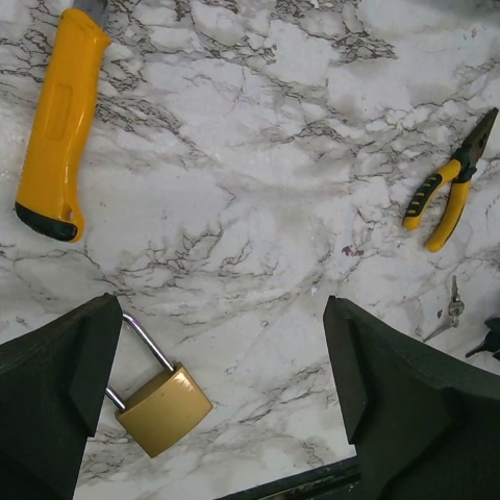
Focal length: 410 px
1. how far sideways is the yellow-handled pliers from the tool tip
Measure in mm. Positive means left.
-212
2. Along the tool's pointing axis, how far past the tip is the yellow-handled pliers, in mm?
224
